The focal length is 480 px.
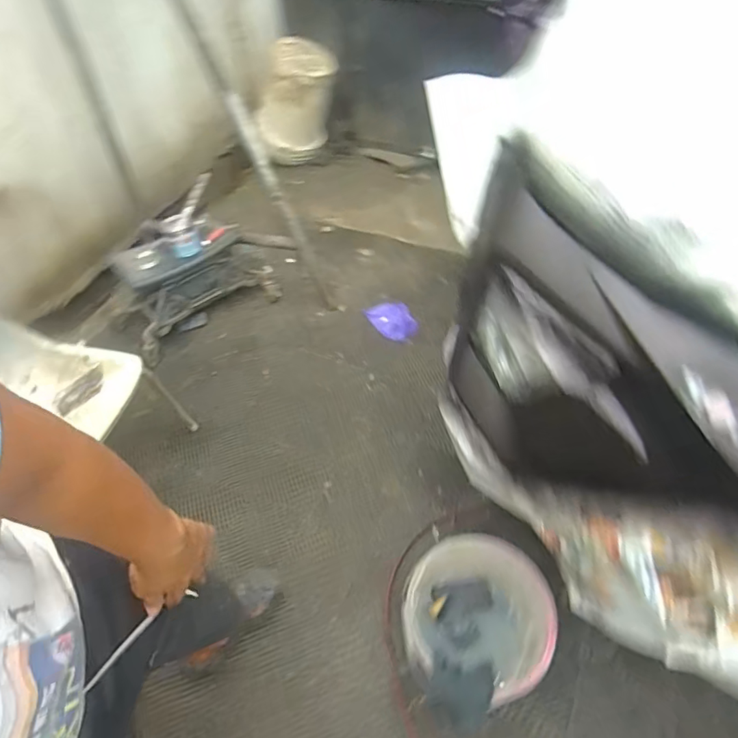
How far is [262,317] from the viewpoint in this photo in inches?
79.55

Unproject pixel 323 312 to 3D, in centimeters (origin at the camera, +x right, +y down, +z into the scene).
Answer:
(-18.8, -23.3, 199.0)

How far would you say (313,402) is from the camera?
1.741 m

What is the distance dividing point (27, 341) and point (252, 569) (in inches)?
35.34

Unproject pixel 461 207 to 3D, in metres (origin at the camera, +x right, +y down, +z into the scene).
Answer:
(0.272, -0.479, 1.426)

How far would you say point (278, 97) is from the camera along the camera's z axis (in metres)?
2.460

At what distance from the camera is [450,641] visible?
3.802 feet

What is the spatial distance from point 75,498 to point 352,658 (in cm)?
107.0

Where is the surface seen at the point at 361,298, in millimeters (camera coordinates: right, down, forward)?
(-31, -303, 2077)

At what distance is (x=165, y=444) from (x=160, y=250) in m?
0.719

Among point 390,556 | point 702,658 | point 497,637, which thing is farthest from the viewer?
point 390,556

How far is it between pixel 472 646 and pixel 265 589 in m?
0.539

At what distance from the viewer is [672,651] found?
2.578 ft

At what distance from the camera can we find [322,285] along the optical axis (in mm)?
2035

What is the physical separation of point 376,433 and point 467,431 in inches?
23.12

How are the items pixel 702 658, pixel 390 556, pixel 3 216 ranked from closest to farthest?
pixel 702 658 → pixel 390 556 → pixel 3 216

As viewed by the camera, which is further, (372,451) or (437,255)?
(437,255)

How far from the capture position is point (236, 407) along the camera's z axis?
1754mm

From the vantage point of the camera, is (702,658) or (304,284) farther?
(304,284)

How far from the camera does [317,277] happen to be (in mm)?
2061

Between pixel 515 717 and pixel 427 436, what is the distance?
754 mm

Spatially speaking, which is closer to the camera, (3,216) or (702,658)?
(702,658)

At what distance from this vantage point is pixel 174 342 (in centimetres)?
192.8
